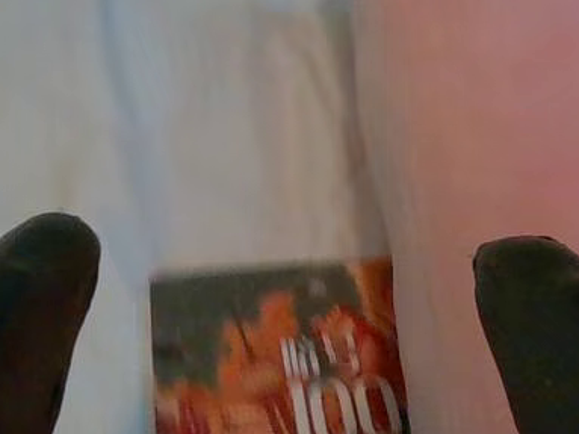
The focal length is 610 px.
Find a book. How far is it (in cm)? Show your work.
Location: (275, 399)
Edge pixels: (156, 411), (405, 400)
Apparent size = √((405 − 156)² + (411 − 400)²) = 249 px
Real size ≈ 9.7 cm
Depth = focal length × real size / apparent size = 610 × 9.7 / 249 = 23.8 cm
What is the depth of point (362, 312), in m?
0.255
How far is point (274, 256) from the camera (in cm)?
27.3
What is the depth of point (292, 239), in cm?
27.7
